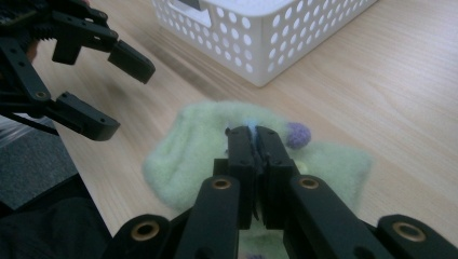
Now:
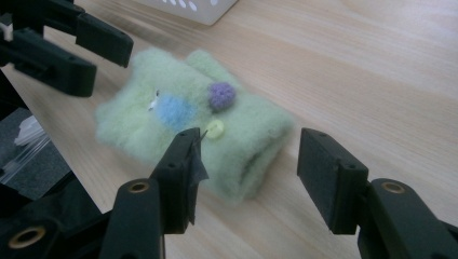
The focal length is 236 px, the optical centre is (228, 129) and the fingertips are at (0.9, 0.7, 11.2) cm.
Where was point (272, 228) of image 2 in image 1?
out of view
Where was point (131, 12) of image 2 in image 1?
[177, 50]
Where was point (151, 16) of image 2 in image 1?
[200, 61]
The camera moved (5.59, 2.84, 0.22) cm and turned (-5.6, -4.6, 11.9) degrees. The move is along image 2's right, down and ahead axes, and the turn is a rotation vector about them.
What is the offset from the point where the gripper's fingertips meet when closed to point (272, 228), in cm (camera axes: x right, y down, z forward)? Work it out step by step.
Same point in image 1: out of view, so can't triangulate
Depth by eye ≈ 13.2 cm
Right of the camera = (x - centre x) × depth / focal length = (272 - 228) × 13.2 / 236 = 2.5 cm
Down from the camera = (y - centre y) × depth / focal length = (228 - 129) × 13.2 / 236 = 5.5 cm
Offset = (right, down, depth) - fingertips = (2.5, 5.5, 13.2) - (0.9, 0.7, 11.2) = (1.6, 4.8, 2.0) cm
Between the fingers? no
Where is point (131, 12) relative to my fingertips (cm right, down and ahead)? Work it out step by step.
Same point in image 1: (177, 50)
Lens distortion: small
Corrected for the turn = (177, 50) rotated by (5.6, 4.6, -11.9) degrees = (177, 36)
Disparity in x = 177 - 131 = 46 px
Pixels from centre = 177 - 228 = -51 px
Depth = (focal length × move right - pixels from centre × move ahead) / disparity = (236 × 5.59 - (-51) × 0.22) / 46 = (1319.24 - (-11.22)) / 46 = 1330.46 / 46 = 28.9 cm
Right of the camera ≈ -12.1 cm
Down from the camera ≈ -14.5 cm
Offset = (right, down, depth) - fingertips = (-12.1, -14.5, 28.9) - (0.9, 0.7, 11.2) = (-13.0, -15.2, 17.7) cm
Between the fingers? no
